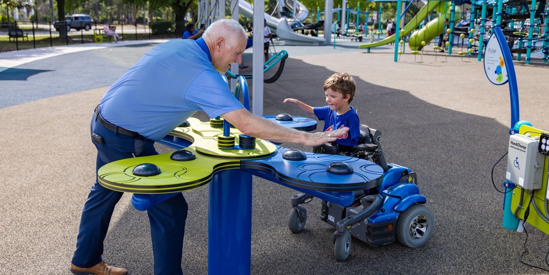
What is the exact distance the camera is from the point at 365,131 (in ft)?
13.2

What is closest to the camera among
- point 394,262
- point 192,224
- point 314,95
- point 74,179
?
point 394,262

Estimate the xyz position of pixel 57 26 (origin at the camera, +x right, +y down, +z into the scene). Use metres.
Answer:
(-12.66, -6.46, 28.55)

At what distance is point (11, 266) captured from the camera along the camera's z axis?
3438 mm

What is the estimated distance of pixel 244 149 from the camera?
3180mm

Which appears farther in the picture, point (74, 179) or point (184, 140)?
point (74, 179)

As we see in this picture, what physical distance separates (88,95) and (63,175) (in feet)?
19.3

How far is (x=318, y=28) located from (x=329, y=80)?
119 ft

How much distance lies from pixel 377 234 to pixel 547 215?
4.04 ft

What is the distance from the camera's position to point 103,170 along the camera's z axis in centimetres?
261

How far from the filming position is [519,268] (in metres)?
3.51

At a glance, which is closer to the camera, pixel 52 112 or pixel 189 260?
pixel 189 260

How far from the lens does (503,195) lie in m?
4.99

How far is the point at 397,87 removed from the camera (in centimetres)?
1268

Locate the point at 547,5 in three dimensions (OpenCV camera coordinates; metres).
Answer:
(12.00, -5.78, 21.62)

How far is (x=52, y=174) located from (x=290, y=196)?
9.04 ft

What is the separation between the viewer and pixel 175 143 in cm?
369

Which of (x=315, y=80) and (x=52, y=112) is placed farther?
(x=315, y=80)

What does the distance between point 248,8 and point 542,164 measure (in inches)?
1113

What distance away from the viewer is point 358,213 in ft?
11.1

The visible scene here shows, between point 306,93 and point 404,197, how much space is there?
309 inches

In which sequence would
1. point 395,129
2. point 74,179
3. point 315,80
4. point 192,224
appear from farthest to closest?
point 315,80 > point 395,129 > point 74,179 > point 192,224

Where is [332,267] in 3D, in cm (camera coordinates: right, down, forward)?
(41, 93, 349)
